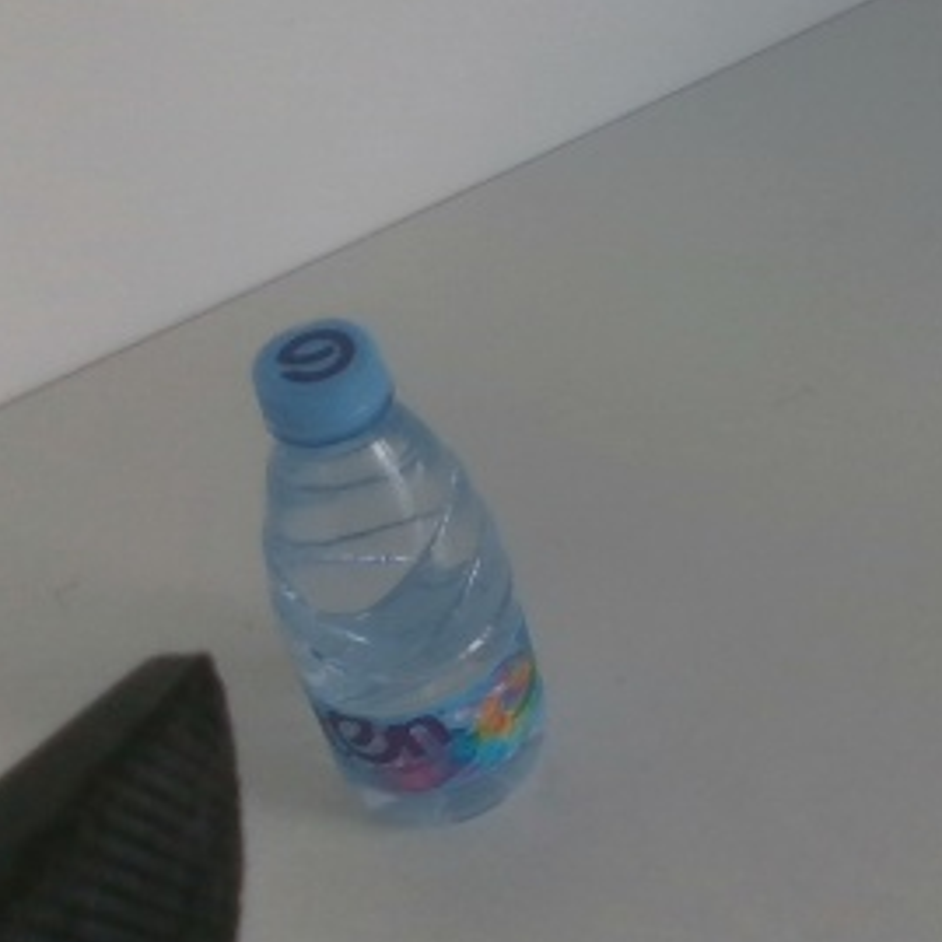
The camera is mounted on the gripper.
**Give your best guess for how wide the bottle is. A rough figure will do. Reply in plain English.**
Around 63 millimetres across.

